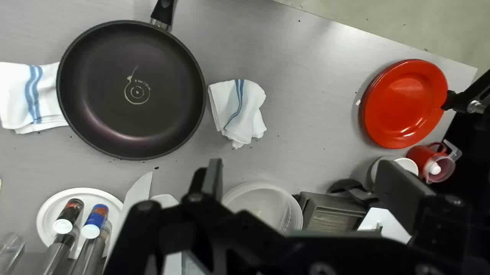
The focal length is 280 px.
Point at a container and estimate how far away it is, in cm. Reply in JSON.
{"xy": [285, 201], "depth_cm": 79.9}
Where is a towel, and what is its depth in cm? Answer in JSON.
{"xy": [239, 108], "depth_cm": 69.9}
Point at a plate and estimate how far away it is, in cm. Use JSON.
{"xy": [47, 212], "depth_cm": 71.8}
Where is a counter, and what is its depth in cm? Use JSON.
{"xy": [302, 103], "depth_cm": 75.3}
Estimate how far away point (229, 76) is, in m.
0.695
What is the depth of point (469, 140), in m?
0.830
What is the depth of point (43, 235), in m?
0.731
